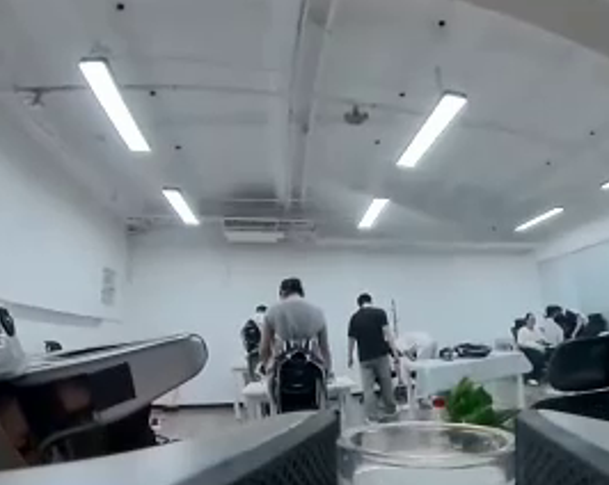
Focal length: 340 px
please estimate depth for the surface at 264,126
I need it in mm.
about 4207mm
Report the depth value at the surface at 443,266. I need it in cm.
about 636.3cm
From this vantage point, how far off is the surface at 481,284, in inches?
about 246.6in
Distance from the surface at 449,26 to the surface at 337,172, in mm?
about 3125mm
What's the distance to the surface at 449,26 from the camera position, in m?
about 2.631m
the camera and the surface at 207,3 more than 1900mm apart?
yes
